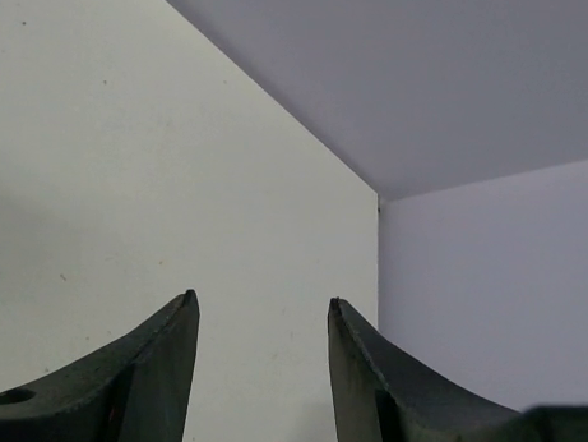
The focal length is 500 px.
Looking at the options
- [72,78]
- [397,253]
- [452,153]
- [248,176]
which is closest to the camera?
[72,78]

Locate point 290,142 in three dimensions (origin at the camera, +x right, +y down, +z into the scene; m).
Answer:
(-0.006, -0.116, 0.749)

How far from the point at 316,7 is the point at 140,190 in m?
0.293

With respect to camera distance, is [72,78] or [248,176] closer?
[72,78]

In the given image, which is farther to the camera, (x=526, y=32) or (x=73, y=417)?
(x=526, y=32)

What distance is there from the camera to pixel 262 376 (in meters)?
0.600

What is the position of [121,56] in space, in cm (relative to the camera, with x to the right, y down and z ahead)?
(-17.3, -16.4, 50.4)

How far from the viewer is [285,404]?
627mm

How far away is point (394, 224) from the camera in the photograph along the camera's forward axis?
3.361 feet

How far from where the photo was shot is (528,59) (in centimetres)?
64.5

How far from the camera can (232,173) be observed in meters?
0.622

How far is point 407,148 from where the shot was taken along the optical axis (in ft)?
2.801

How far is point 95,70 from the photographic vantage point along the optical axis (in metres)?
0.473

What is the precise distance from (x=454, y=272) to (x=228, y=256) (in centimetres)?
49.9

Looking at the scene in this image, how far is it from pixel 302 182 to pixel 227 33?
0.777ft

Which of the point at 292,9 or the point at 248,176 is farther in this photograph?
the point at 248,176

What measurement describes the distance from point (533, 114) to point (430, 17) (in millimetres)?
263

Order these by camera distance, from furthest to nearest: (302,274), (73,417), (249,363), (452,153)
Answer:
1. (452,153)
2. (302,274)
3. (249,363)
4. (73,417)

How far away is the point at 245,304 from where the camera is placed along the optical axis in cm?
59.9

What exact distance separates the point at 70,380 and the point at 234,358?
1.646 ft

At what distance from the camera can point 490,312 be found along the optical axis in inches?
33.64

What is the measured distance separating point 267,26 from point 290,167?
202 mm

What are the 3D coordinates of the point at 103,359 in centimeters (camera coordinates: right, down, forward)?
(-3.6, 2.6, 9.2)
